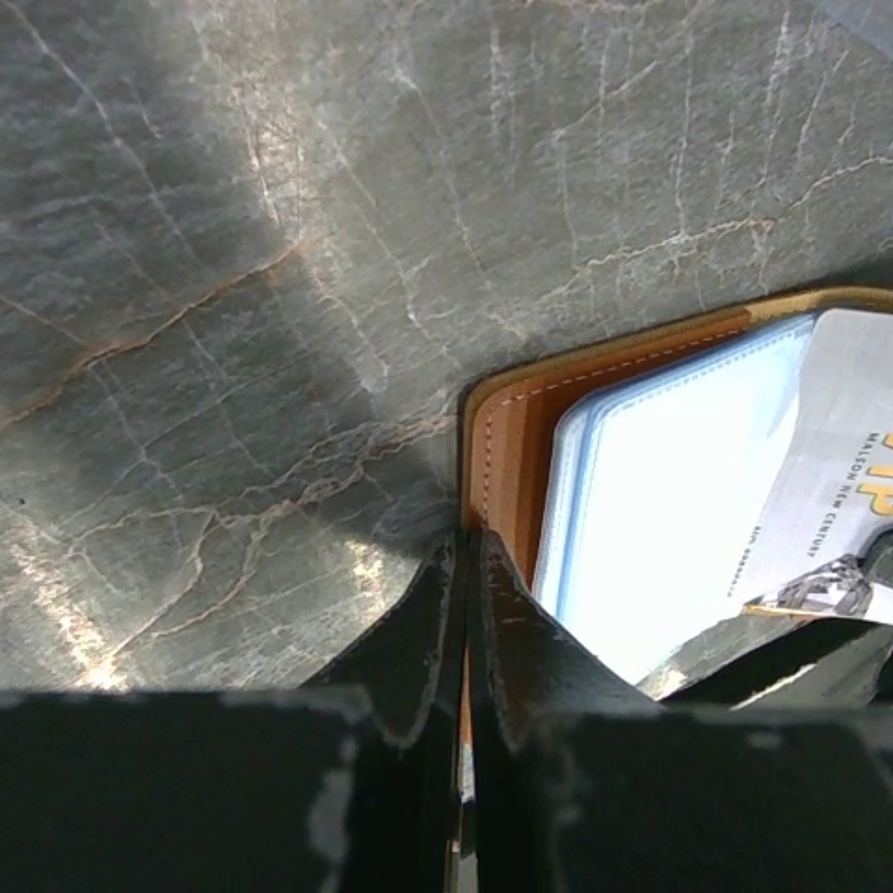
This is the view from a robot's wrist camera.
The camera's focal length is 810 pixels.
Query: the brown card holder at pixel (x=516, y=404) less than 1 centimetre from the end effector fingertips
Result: no
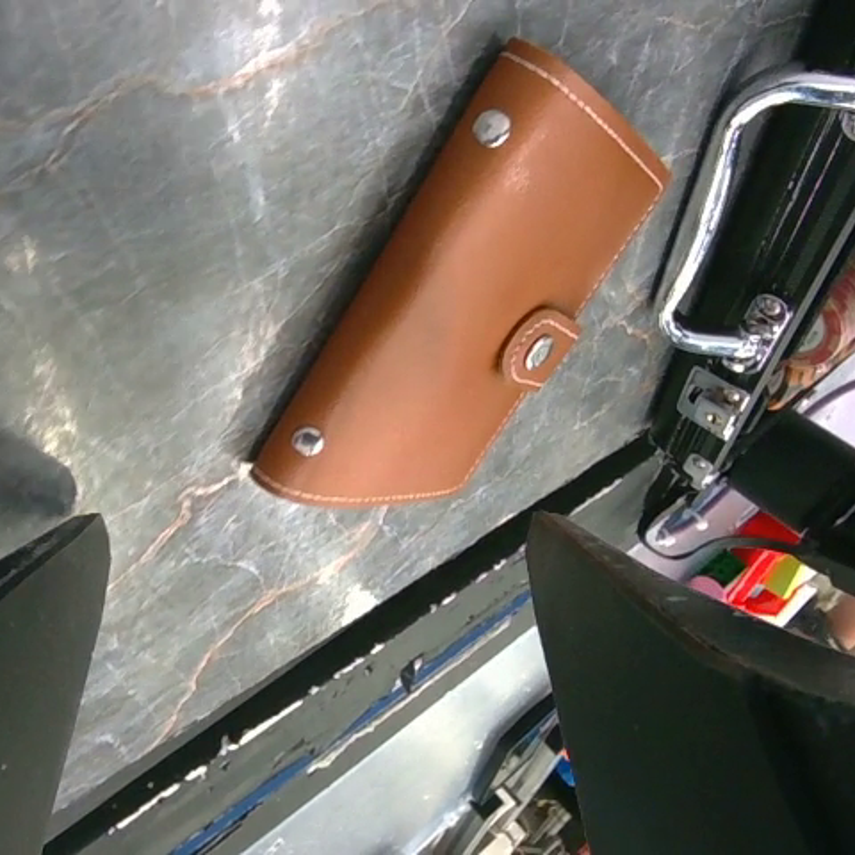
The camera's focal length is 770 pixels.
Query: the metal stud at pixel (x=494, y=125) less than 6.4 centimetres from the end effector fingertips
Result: no
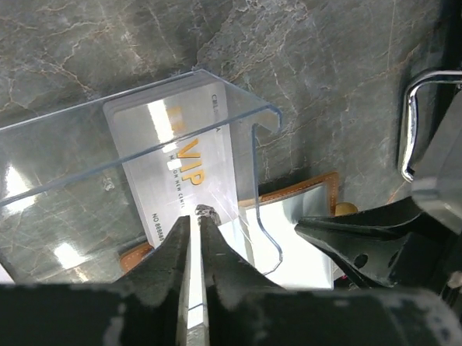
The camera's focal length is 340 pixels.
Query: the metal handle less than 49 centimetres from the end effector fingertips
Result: yes
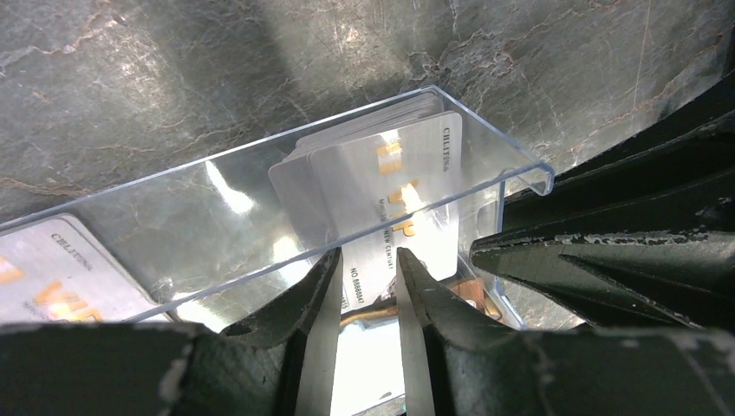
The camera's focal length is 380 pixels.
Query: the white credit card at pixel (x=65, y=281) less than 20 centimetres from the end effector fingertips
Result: yes
